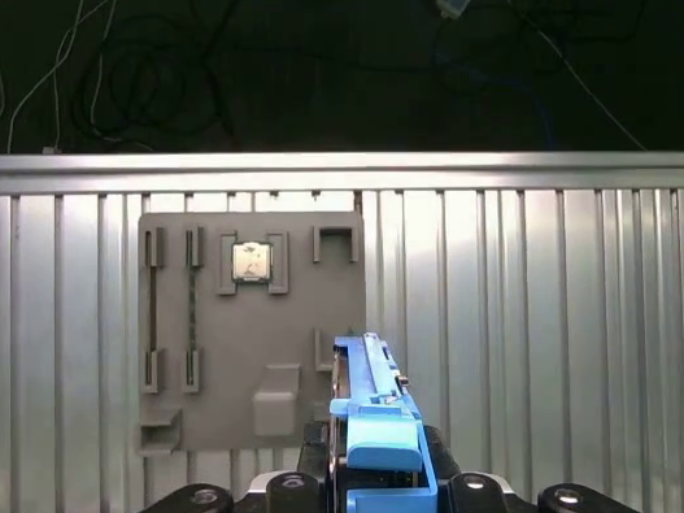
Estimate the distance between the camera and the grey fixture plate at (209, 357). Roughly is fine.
47 centimetres
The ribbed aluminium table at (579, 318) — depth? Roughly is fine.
50 centimetres
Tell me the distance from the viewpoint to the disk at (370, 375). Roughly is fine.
18 centimetres
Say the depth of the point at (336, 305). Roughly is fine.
48 centimetres
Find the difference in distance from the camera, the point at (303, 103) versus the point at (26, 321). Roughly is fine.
83 centimetres
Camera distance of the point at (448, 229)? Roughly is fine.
49 centimetres
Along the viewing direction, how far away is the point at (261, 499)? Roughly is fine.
11 centimetres
